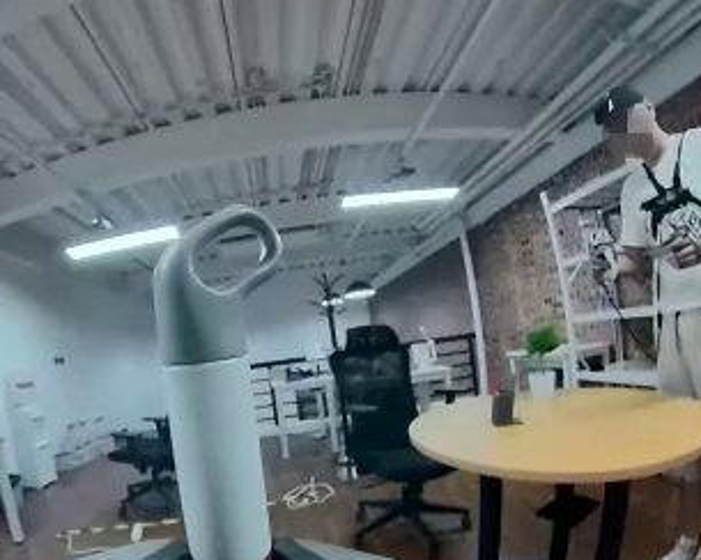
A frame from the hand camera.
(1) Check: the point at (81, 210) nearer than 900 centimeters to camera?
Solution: yes
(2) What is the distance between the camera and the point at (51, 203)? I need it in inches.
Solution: about 132.2 inches
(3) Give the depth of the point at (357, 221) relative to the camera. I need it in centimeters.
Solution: about 737.0 centimeters
